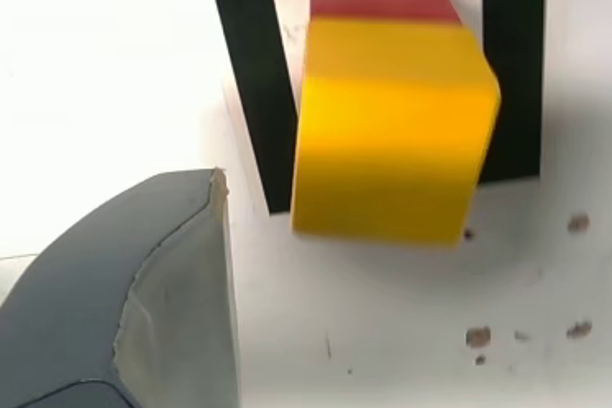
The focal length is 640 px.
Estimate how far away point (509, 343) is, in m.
0.272
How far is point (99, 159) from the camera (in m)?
0.244
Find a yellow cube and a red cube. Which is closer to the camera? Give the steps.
Yellow cube: pixel (394, 128), depth ≈ 13.2 cm
Red cube: pixel (384, 5), depth ≈ 18.1 cm
Depths: 13.2 < 18.1
Answer: yellow cube
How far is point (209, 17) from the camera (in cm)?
20.6
